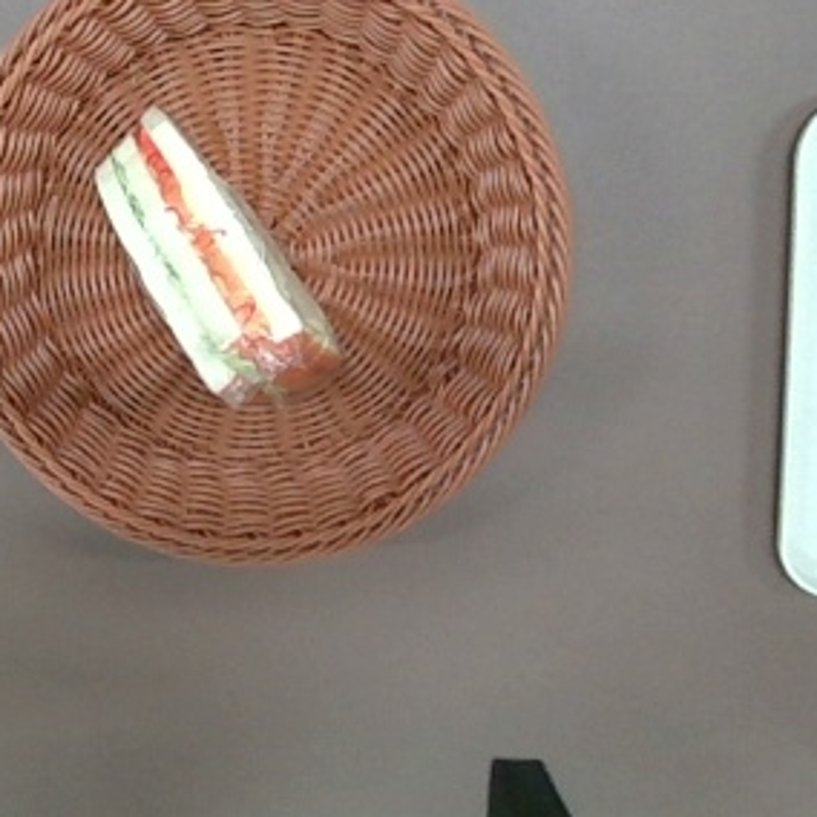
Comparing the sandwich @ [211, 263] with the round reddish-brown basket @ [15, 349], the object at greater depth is the round reddish-brown basket.
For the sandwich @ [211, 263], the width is 57 mm.
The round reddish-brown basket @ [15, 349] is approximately 292 mm in width.
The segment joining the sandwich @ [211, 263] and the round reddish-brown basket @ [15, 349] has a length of 129 mm.
